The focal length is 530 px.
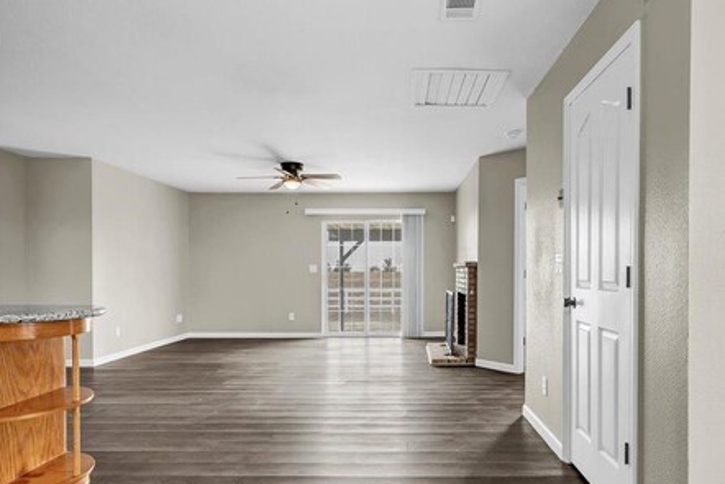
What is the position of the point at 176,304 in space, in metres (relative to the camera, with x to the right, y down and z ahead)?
(-2.97, 1.03, 8.67)

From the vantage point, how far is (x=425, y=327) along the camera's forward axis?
28.8 ft

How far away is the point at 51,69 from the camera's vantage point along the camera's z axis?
12.2ft

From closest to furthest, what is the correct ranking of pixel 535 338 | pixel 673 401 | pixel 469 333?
pixel 673 401, pixel 535 338, pixel 469 333

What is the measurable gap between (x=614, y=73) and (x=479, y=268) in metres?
3.80

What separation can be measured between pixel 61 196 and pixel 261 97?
3652mm

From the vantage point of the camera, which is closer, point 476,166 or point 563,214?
point 563,214

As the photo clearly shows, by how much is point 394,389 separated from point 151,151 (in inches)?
147

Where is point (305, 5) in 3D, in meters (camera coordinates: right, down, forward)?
(-0.27, -1.18, 2.77)

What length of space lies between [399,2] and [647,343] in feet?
6.50

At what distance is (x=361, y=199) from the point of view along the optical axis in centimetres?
894

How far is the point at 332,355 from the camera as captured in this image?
714 centimetres

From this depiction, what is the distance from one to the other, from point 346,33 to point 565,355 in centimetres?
223

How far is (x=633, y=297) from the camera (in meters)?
2.09

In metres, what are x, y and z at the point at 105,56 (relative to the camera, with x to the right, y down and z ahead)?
(-1.57, -1.14, 3.49)

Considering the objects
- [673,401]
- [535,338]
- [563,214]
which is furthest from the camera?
[535,338]

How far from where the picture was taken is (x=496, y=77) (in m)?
3.65

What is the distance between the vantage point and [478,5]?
2700 millimetres

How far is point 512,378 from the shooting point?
5.43 meters

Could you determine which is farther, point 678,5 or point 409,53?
point 409,53

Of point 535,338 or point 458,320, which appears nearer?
point 535,338

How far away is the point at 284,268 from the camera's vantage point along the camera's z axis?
904 centimetres

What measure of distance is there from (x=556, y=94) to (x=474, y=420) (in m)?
2.41
